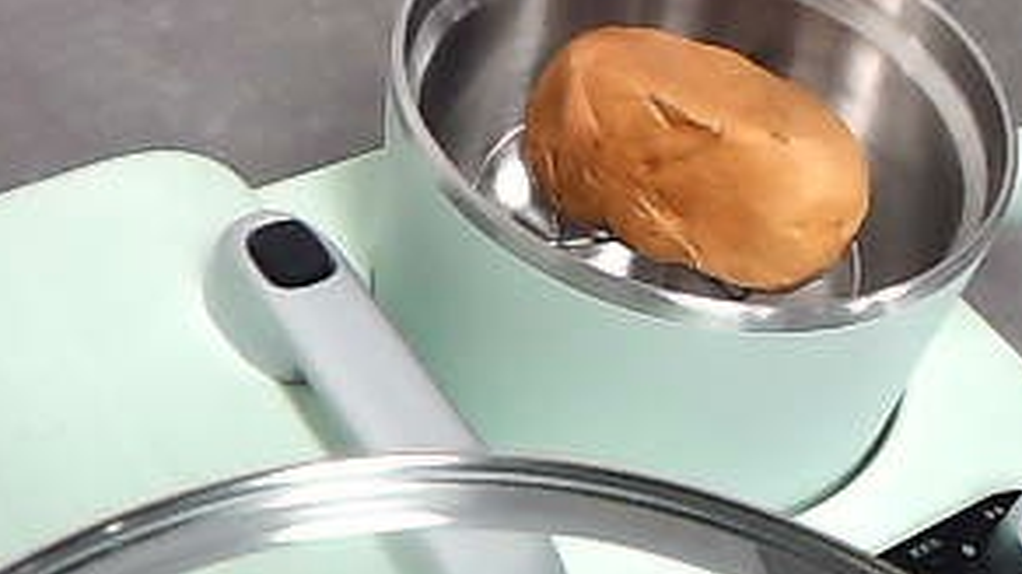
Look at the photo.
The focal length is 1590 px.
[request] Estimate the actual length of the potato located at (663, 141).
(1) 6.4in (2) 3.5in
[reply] (2) 3.5in
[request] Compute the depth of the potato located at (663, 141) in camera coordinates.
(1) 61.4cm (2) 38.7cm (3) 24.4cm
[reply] (2) 38.7cm
